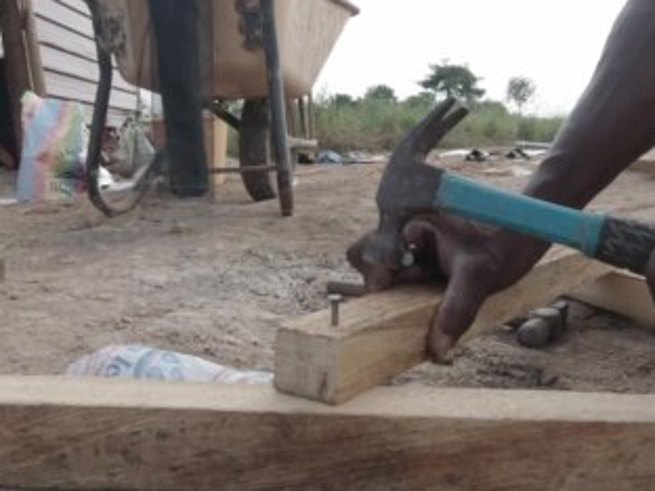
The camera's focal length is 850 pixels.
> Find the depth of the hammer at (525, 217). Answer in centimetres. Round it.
roughly 53 cm
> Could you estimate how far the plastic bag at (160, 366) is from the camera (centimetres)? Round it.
roughly 69 cm
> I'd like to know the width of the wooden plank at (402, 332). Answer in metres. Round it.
roughly 0.05 m
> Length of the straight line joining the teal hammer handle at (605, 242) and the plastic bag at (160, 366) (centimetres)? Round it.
roughly 37 cm
